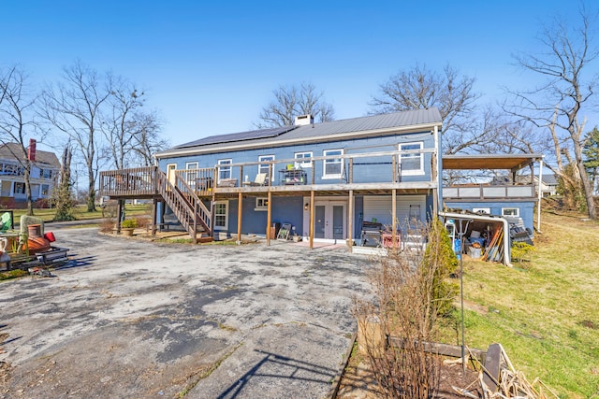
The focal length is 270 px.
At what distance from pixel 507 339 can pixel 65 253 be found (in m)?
10.9

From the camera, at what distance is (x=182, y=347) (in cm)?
335

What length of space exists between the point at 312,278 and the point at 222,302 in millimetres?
2451

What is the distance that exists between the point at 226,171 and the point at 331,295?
1166 centimetres

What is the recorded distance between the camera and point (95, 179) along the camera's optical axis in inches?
1210

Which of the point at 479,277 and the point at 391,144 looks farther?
the point at 391,144

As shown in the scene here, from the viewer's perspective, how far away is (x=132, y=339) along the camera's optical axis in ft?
11.5

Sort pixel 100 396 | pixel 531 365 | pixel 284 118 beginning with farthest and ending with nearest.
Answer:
1. pixel 284 118
2. pixel 531 365
3. pixel 100 396

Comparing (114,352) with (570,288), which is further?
(570,288)

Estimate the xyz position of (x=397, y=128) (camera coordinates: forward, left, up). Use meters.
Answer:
(11.65, -4.18, 3.04)

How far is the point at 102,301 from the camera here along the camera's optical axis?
16.1ft

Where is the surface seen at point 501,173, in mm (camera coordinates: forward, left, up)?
(26969, -19966, 2594)

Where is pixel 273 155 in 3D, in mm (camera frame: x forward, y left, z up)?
(14523, 1372, 2345)

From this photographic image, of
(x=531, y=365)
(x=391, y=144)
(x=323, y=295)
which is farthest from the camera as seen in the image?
(x=391, y=144)

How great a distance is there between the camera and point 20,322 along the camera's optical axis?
402 centimetres

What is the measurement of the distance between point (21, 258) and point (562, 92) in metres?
30.0

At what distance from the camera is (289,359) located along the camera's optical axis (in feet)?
10.3

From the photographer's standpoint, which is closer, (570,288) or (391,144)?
(570,288)

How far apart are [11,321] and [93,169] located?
34.0 metres

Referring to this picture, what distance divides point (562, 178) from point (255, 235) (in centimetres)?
2257

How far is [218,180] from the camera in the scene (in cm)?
1442

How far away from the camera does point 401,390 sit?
243cm

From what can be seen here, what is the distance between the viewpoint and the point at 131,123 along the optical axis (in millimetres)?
30672
